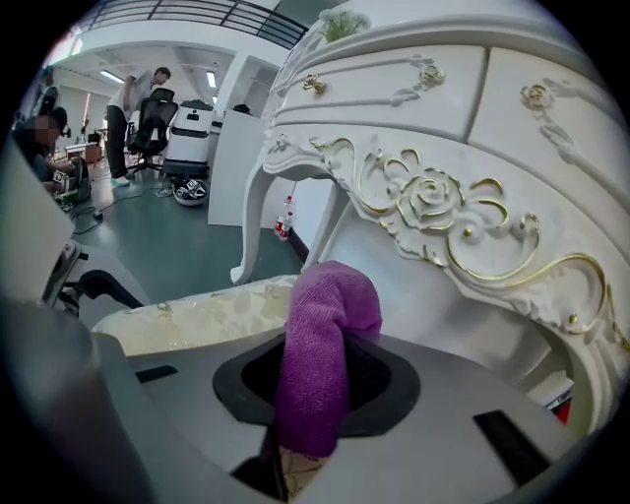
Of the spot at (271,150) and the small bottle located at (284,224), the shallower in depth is the spot at (271,150).
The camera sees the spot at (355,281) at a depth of 108 millimeters.
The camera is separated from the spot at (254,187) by 407 millimeters.
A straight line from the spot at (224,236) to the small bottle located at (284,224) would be 433 millimeters long.
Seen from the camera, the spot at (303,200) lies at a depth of 978 millimeters.
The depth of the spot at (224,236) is 871 millimeters.
